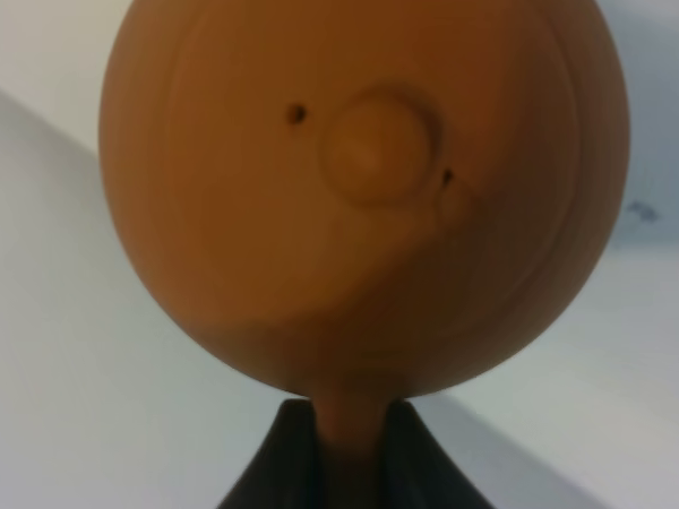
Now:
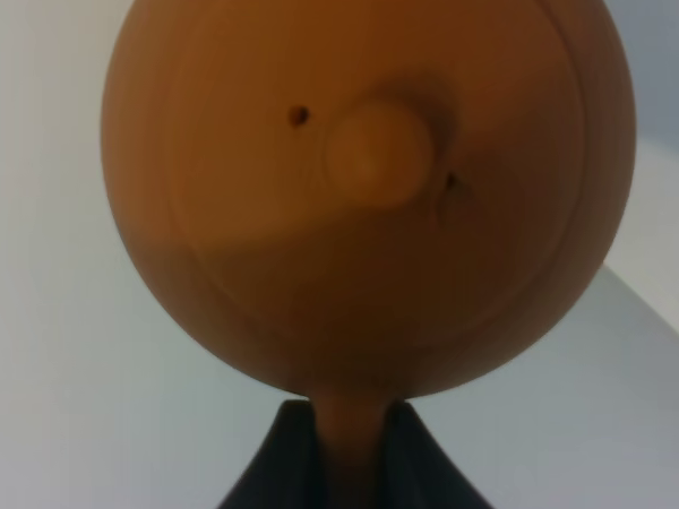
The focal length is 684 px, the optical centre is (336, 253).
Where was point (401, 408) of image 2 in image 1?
on the gripper
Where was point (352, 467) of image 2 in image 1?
moved
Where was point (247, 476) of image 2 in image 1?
on the gripper
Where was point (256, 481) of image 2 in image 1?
on the gripper
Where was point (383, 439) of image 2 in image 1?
on the gripper
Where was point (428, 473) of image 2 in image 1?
on the gripper
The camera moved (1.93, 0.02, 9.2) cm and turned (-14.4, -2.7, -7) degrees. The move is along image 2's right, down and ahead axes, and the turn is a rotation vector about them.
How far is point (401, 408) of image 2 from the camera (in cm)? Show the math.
Same point in image 1: it moves with the camera, so can't triangulate
Depth: about 11.1 cm
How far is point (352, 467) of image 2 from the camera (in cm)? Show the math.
Same point in image 1: it moved, so can't triangulate
Depth: about 10.2 cm
